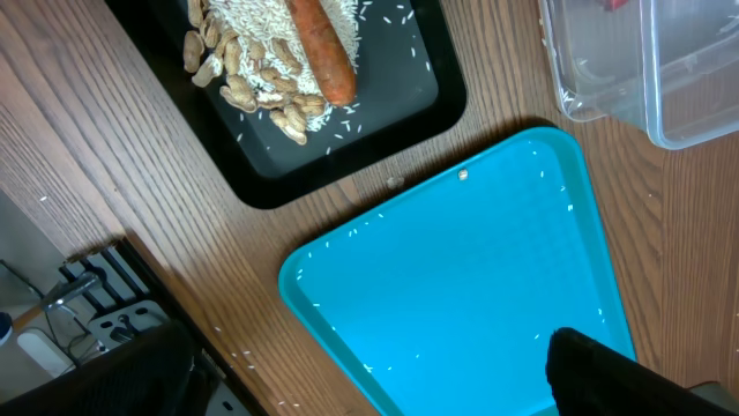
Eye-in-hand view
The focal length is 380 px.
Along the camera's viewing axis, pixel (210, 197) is 12.5 inches out.
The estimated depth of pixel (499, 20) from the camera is 11.2 inches.
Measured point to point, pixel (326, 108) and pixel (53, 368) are 13.8 inches apart.
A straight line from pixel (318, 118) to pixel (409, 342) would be 10.5 inches long.
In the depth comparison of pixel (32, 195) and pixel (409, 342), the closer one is pixel (32, 195).
